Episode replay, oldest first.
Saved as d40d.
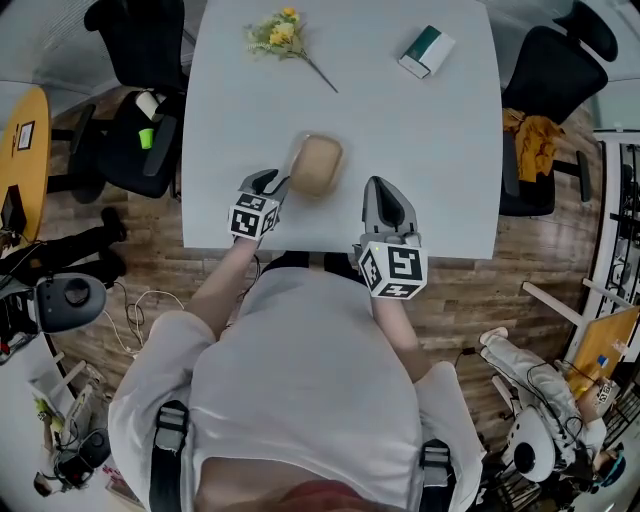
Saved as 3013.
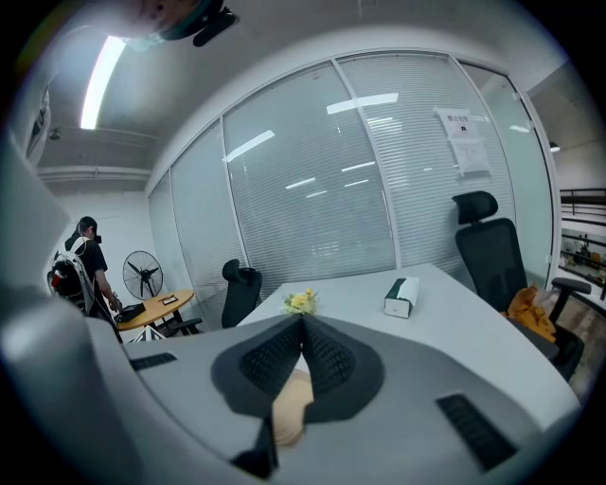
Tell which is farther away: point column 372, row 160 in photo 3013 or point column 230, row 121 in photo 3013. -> point column 230, row 121 in photo 3013
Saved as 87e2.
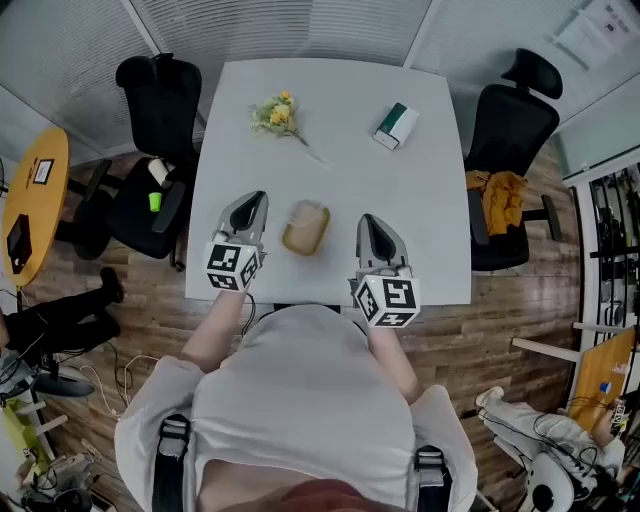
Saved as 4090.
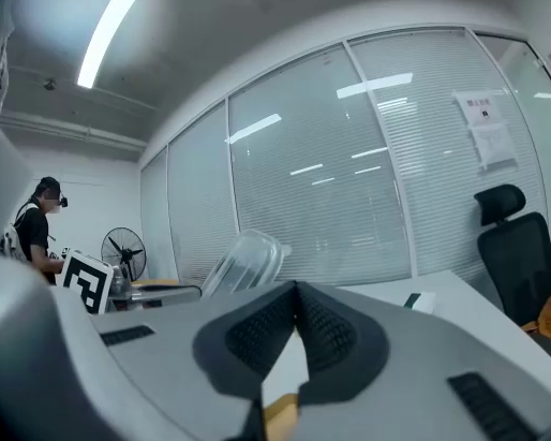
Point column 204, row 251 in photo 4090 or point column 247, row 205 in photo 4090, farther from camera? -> point column 204, row 251 in photo 4090
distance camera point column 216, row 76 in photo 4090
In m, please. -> 1.347
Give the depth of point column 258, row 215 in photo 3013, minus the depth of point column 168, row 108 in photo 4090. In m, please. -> -0.835
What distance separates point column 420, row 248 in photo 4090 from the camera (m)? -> 0.643
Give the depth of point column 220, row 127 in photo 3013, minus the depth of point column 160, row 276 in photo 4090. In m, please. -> -1.000
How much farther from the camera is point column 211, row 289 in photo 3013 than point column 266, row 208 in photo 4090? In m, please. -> 0.266
